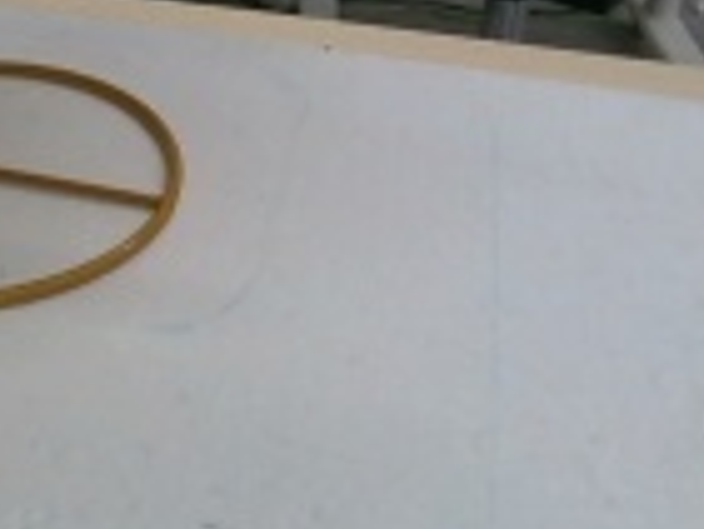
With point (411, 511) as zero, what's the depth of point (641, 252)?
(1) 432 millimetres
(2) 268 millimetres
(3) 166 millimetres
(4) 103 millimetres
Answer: 4
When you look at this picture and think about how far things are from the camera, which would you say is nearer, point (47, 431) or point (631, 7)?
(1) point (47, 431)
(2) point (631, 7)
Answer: 1
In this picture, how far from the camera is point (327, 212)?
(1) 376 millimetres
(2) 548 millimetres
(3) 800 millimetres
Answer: 1
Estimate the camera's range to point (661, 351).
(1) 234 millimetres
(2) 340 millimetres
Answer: 2
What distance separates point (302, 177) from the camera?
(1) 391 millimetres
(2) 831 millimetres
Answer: 1
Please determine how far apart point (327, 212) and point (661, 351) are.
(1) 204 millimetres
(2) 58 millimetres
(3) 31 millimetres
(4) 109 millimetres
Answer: 4
